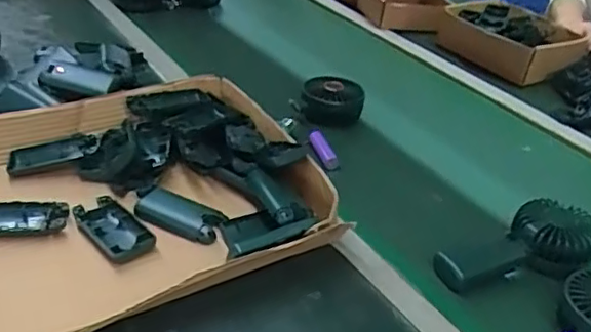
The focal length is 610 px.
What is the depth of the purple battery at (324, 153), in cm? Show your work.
Edges: (311, 131), (335, 169)
Actual size ≈ 5.7 cm
Size in pixels = √((335 − 311)² + (169 − 131)²) = 45 px
Distance = focal length × actual size ÷ size in pixels = 610 × 5.7 ÷ 45 = 77.3 cm
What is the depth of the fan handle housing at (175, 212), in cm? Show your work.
Edges: (136, 199), (216, 234)
Actual size ≈ 8.7 cm
Size in pixels = √((216 − 136)² + (234 − 199)²) = 87 px
Distance = focal length × actual size ÷ size in pixels = 610 × 8.7 ÷ 87 = 61.0 cm
